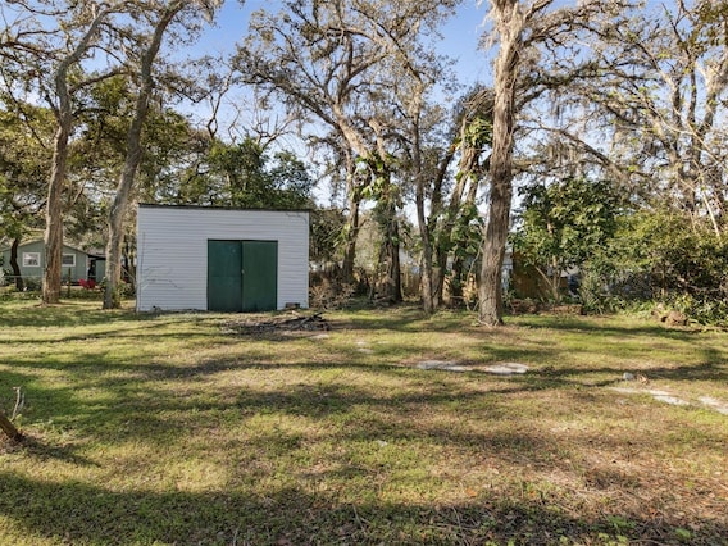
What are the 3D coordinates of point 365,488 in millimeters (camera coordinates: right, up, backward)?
(10, -1219, -2552)

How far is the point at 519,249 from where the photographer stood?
44.6 ft

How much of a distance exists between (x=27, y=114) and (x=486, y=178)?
15.8 metres

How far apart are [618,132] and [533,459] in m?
12.6

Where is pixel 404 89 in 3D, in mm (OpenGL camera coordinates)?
(1113, 5098, -12564)

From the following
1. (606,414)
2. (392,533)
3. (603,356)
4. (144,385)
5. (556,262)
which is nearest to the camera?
(392,533)

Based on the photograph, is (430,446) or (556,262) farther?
(556,262)

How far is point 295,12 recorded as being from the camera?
1367cm

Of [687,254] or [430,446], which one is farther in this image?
[687,254]

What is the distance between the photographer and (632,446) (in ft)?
10.5

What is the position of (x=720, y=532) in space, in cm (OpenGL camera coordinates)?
(171, -124, -221)

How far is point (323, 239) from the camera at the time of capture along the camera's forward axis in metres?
17.1

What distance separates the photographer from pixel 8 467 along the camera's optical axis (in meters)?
2.77

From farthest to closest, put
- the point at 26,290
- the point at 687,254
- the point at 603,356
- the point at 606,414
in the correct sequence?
the point at 26,290 → the point at 687,254 → the point at 603,356 → the point at 606,414

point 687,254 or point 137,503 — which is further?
point 687,254

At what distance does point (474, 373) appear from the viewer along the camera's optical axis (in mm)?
5383

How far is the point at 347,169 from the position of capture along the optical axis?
55.7ft

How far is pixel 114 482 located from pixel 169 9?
1331 cm

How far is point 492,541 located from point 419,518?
358mm

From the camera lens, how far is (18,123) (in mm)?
15841

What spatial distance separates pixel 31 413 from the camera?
144 inches

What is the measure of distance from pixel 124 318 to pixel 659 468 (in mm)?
10635

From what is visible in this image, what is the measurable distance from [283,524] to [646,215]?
11.4 meters
